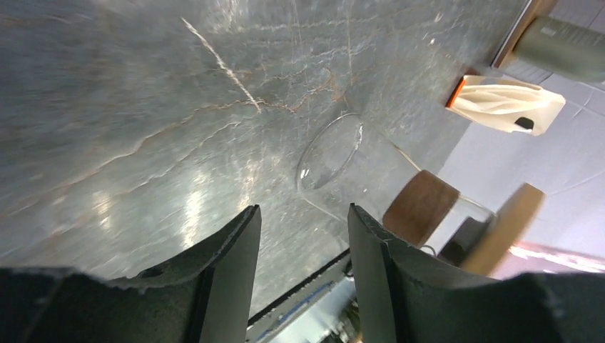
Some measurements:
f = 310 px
**The spot at pixel column 59, row 166: how much farther than the spot at pixel column 232, row 269 in millimeters?**
It's 27 mm farther away.

**The table @ column 164, row 200: how much farther than the spot at pixel column 124, row 93 in millimeters?**
It's 47 mm farther away.

**The spot at pixel column 250, row 184: how much farther than the spot at pixel column 202, row 158 in millimeters?**
It's 46 mm farther away.

**The spot at pixel column 548, row 119: how much farther than the spot at pixel column 417, row 112 in millimeters?**
It's 85 mm farther away.

**Report the point-to-point distance between the spot at pixel column 202, row 158 and the table @ column 164, row 200. (in millimeters)**
Estimated: 30 mm.

